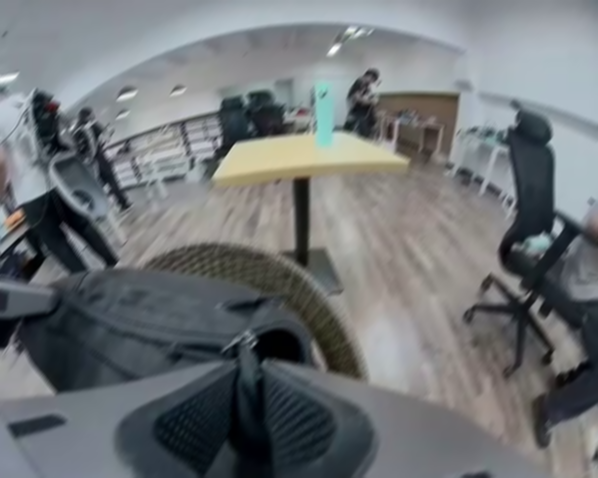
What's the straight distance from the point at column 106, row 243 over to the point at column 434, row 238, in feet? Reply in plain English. I get 8.9 feet.
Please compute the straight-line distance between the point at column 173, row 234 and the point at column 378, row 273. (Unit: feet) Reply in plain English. Looks like 5.8 feet.
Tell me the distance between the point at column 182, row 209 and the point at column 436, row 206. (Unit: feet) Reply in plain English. roughly 9.7 feet
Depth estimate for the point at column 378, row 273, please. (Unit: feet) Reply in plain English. The depth is 4.2 feet.
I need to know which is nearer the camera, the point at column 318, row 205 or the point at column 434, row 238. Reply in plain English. Closer: the point at column 434, row 238
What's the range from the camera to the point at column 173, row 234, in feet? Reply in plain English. 5.5 feet.
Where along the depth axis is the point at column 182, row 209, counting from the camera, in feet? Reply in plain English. Roughly 7.0 feet from the viewpoint.
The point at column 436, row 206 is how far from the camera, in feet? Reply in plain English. Close to 7.1 feet.
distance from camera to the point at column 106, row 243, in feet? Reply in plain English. Close to 3.6 feet.
